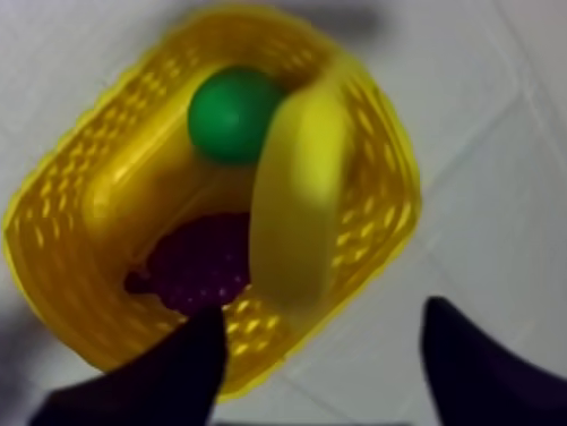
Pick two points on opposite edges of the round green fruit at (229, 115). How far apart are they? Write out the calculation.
Real span ≈ 5.9 cm
Endpoints: (211, 158), (251, 68)
Apparent span = √((251 − 211)² + (158 − 68)²) = 98 px
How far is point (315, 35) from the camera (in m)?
0.196
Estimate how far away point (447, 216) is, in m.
0.378
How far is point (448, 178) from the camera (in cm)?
36.8
